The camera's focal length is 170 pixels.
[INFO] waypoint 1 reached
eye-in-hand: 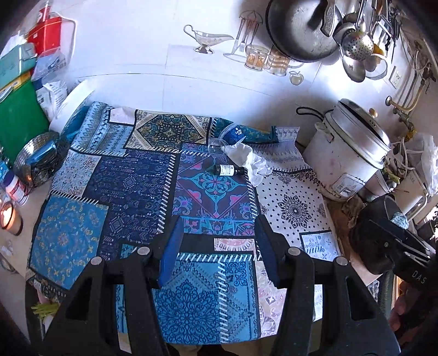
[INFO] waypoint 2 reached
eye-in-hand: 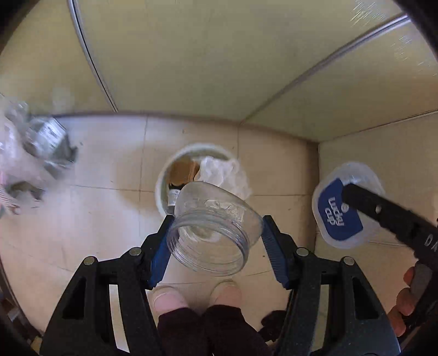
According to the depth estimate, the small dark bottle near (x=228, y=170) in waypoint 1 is 39.9 cm from the camera.
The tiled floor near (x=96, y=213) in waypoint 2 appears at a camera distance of 37.8 cm.
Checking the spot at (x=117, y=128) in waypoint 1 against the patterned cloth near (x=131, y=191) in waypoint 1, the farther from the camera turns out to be the spot at (x=117, y=128) in waypoint 1.
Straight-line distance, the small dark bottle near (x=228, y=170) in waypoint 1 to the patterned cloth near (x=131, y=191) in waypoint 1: 22.8 cm.
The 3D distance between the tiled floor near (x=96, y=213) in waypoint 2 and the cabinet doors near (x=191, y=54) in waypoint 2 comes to 46.0 cm.
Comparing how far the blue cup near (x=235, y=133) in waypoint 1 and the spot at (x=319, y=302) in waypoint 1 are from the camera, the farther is the blue cup near (x=235, y=133) in waypoint 1.
